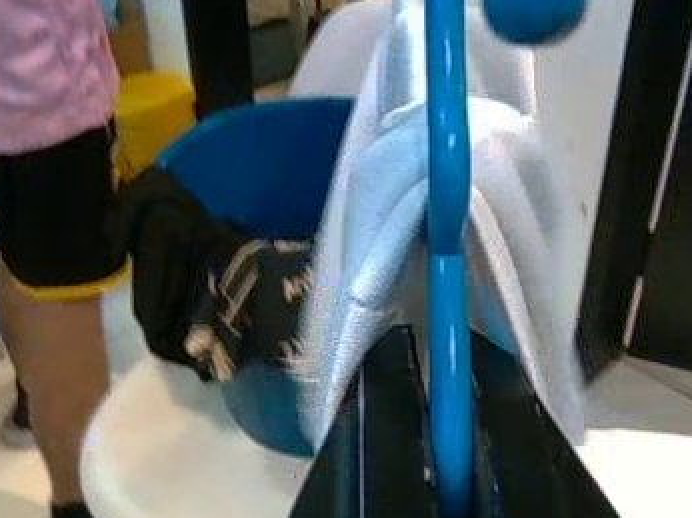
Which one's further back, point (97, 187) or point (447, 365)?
point (97, 187)
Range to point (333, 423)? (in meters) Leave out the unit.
0.088
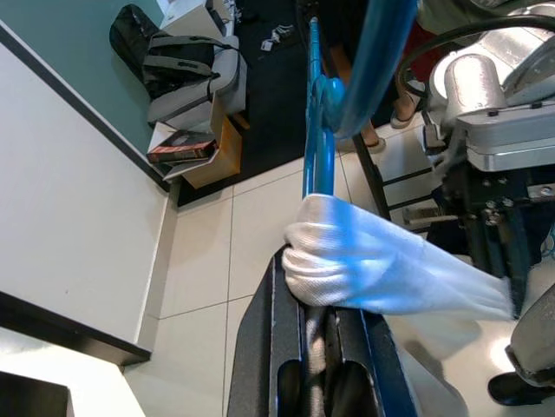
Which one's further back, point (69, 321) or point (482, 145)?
point (69, 321)
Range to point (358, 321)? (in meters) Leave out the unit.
0.072
